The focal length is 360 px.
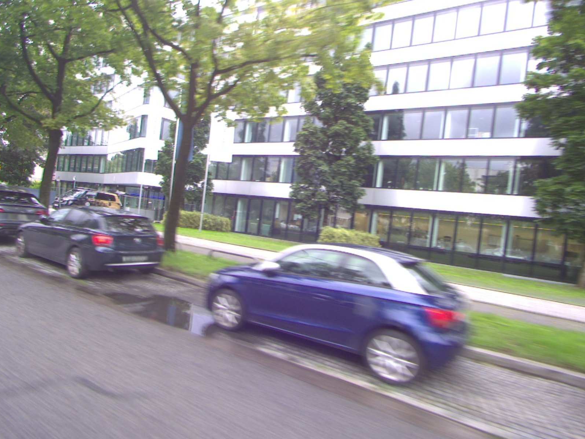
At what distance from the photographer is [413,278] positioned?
4.05m

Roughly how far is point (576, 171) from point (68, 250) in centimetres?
1934

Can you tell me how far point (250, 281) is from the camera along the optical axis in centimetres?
500

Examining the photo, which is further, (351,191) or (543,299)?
(351,191)

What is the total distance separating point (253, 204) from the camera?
34.1 m

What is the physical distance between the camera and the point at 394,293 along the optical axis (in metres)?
4.01

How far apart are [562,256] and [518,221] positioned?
2.81 m

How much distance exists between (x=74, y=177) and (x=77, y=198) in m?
18.1

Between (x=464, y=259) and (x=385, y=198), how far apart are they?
629cm

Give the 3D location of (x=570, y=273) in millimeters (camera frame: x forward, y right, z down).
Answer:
(19507, 15185, 2840)

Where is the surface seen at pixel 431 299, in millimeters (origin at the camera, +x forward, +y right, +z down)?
(3896, 1512, 841)

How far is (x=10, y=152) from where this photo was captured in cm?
3611

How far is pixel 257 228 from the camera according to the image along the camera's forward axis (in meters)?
31.6

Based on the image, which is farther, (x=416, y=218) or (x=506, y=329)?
(x=416, y=218)

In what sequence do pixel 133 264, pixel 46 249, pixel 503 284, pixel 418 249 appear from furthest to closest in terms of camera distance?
pixel 418 249, pixel 503 284, pixel 46 249, pixel 133 264

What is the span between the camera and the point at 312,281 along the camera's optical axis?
456 cm

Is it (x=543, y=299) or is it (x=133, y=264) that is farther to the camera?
(x=543, y=299)

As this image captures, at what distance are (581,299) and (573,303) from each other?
234 centimetres

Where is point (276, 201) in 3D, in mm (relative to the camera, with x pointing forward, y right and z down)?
(30081, -1316, -1460)

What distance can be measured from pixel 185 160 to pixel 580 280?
57.7 ft

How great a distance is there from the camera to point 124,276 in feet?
26.6

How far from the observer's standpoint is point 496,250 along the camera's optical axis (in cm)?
2145

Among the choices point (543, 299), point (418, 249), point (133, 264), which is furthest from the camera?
point (418, 249)
